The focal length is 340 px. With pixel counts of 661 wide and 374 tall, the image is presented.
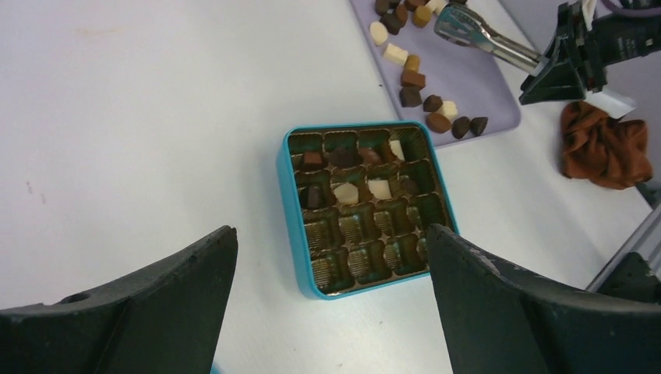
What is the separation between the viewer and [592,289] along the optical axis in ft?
1.62

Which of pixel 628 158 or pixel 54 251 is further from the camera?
pixel 628 158

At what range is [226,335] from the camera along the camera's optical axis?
333mm

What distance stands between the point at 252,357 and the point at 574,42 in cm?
48.7

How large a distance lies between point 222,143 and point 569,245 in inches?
20.42

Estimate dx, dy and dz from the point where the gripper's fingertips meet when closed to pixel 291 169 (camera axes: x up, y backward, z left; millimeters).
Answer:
(38, -196, 44)

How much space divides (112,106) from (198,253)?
34.5 centimetres

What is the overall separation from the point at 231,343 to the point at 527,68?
0.49 meters

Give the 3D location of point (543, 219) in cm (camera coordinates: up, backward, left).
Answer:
(-4.7, -50.6, -31.5)

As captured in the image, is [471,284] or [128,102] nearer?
[471,284]

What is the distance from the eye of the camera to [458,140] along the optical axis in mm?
497

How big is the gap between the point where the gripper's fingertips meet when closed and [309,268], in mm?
185

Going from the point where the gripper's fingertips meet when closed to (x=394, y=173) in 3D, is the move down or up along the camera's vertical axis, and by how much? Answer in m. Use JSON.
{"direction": "up", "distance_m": 0.036}

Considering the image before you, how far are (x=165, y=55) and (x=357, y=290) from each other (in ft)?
1.15

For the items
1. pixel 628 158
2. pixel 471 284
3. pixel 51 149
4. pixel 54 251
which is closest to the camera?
pixel 471 284

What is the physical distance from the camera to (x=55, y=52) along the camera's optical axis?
362 mm

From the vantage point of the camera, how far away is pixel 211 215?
0.36 meters

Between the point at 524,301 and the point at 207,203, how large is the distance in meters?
0.34

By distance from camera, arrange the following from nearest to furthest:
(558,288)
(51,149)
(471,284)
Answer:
(558,288) < (471,284) < (51,149)

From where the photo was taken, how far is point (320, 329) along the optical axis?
0.36m

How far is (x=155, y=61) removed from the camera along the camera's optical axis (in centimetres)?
39.4

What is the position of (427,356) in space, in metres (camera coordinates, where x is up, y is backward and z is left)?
(-0.196, -0.389, -0.107)

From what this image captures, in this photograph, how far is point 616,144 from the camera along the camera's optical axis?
530 mm

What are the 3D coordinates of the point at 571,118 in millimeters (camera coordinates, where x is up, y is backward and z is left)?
(118, -570, -403)

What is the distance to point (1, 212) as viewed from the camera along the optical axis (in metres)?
0.31

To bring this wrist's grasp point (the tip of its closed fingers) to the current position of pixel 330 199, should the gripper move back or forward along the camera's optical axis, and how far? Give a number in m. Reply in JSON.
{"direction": "forward", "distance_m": 0.228}

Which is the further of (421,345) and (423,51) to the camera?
(423,51)
